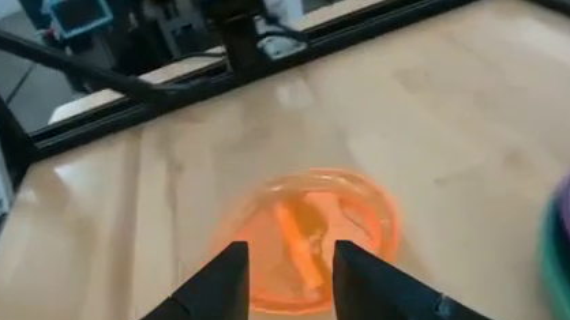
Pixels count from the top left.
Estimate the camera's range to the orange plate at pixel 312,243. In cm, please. roughly 36.7 centimetres
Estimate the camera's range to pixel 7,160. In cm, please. roughly 59.5 centimetres
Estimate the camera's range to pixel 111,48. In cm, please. roughly 262.1 centimetres
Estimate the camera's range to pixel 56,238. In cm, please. roughly 46.3 centimetres
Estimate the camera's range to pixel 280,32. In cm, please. roughly 64.4 centimetres
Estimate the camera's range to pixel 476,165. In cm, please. roughly 39.3 centimetres
